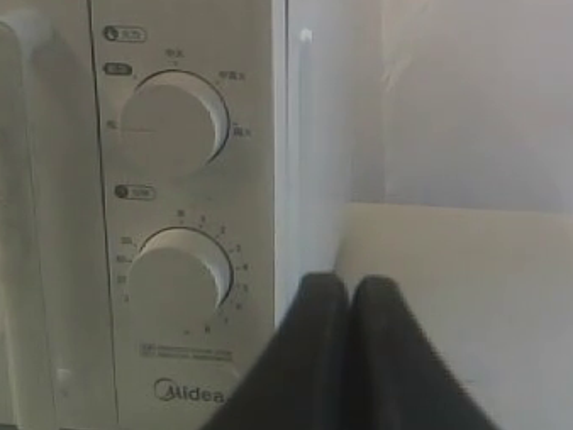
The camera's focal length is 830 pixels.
Could you check which is nearer to the camera, the surface at (31, 88) or the surface at (380, 63)?

The surface at (31, 88).

I'd like the distance from the camera to the surface at (344, 275).

About 62.4cm.

what is distance of the surface at (136, 249) to the camera

Depth: 39.6cm.

